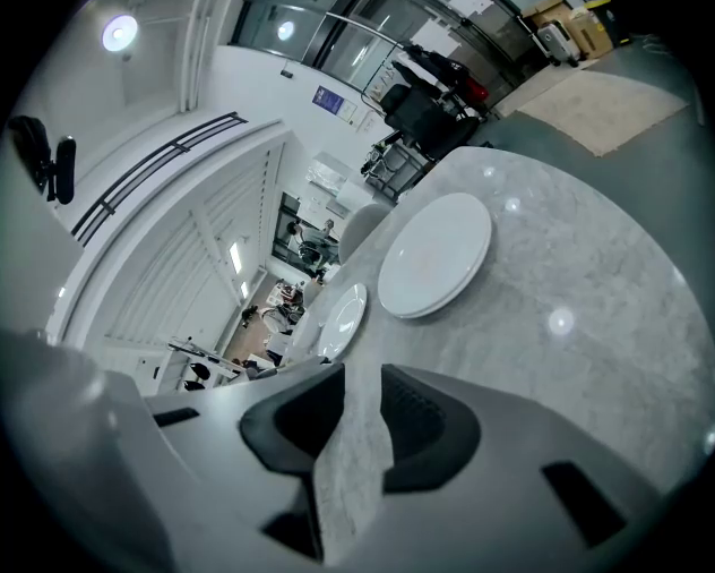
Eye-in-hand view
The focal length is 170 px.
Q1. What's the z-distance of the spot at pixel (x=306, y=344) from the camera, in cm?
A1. The camera is 42.2 cm from the spot at pixel (x=306, y=344).

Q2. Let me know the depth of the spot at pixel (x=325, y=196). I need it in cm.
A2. Somewhere near 274.3 cm.

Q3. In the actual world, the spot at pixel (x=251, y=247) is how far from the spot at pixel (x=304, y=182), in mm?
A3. Looks like 2409 mm.

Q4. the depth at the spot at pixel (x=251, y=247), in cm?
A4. Estimated at 420.6 cm.

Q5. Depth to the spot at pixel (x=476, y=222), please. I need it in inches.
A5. 4.8 in from the camera.

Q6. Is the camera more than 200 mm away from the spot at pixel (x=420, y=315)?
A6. No

